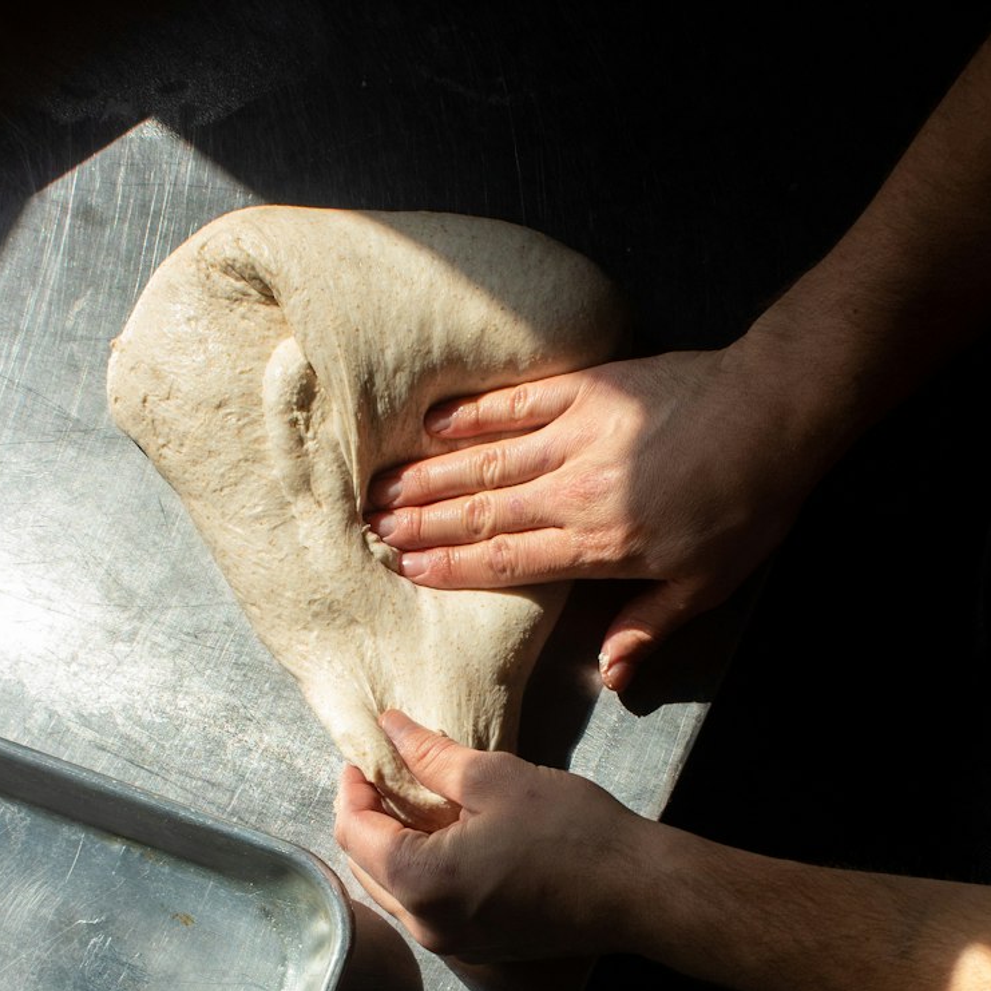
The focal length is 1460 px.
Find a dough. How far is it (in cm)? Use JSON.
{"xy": [339, 409], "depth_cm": 60.1}
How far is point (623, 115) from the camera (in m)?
0.69
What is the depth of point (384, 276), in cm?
60.2
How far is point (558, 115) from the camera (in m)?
0.69
